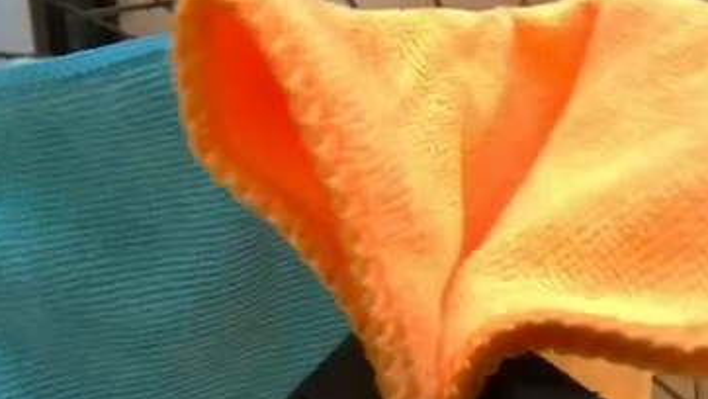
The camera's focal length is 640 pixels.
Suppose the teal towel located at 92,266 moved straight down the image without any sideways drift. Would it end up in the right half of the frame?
No

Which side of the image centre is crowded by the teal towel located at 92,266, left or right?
Left

